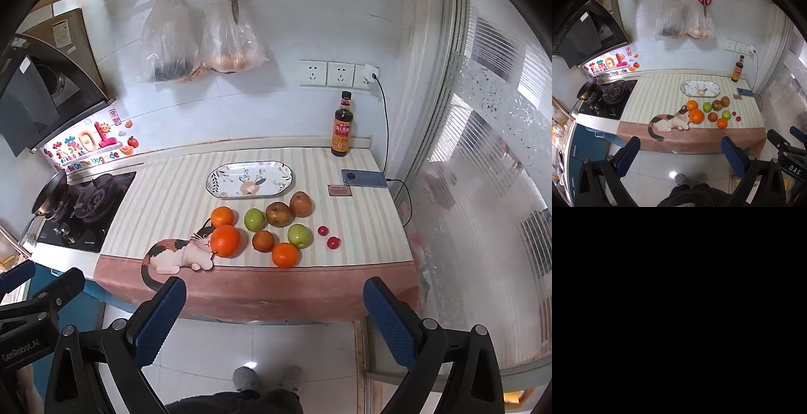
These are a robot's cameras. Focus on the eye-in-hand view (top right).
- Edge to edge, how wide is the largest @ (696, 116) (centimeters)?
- around 8.0 cm
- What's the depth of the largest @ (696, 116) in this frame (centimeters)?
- around 49.4 cm
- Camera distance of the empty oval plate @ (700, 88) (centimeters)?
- around 67.6 cm
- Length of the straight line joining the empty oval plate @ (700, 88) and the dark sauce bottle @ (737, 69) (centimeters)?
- around 34.9 cm
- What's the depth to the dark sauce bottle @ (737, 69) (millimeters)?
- around 622 mm
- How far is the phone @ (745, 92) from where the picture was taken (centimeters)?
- around 64.7 cm
